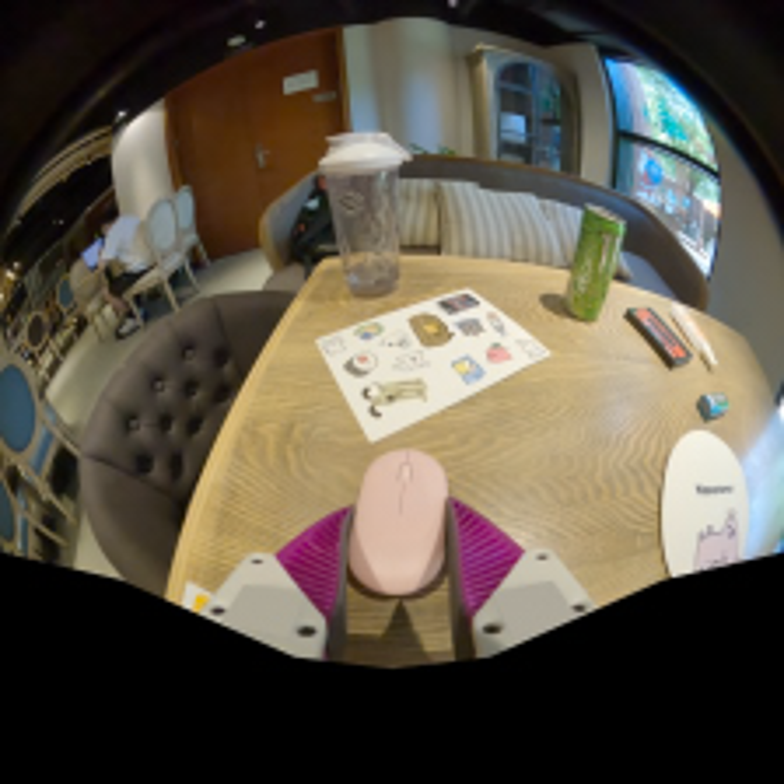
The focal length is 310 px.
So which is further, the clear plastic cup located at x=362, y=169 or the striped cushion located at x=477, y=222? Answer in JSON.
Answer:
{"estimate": "striped cushion"}
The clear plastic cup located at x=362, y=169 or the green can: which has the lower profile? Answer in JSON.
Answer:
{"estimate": "green can"}
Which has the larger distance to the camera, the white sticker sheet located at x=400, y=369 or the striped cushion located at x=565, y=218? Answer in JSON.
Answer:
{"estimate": "striped cushion"}
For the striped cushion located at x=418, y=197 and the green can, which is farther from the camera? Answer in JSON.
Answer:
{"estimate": "striped cushion"}
